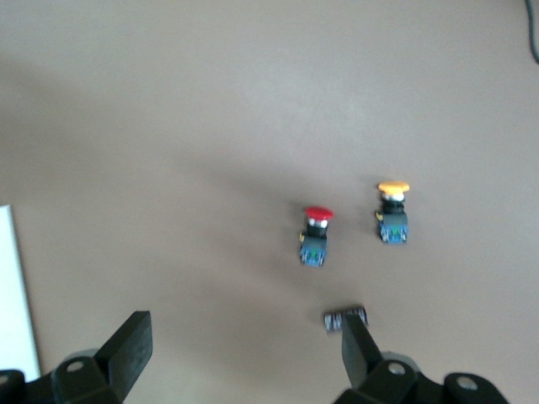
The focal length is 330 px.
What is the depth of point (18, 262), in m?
0.526
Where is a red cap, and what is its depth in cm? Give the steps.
Pixel: (321, 214)
Endpoints: (306, 213), (333, 213)
Size in pixels = 333 - 306 = 27 px
Actual size ≈ 3.8 cm
Distance from the camera = focal length × actual size / size in pixels = 330 × 3.8 / 27 = 46.4 cm
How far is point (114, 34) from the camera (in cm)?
45.0
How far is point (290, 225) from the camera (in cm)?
47.7
